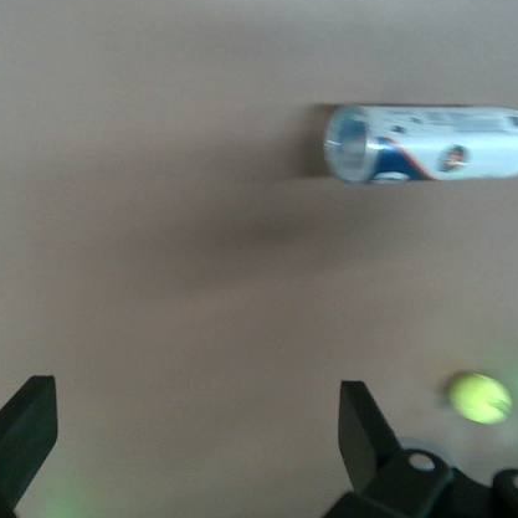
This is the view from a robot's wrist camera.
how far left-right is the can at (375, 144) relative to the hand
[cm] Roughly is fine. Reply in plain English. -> Lining my fingers up with the can at (375, 144) takes a sideways move of 14 cm to the right.
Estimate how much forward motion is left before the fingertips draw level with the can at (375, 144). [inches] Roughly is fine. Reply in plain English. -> Along where the gripper points, the separation between its tips and the can at (375, 144) is 11 in.
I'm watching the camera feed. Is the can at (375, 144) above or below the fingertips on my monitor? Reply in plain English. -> The can at (375, 144) appears above the fingertips in the image.
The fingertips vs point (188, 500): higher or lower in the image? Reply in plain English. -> The fingertips are higher in the image.
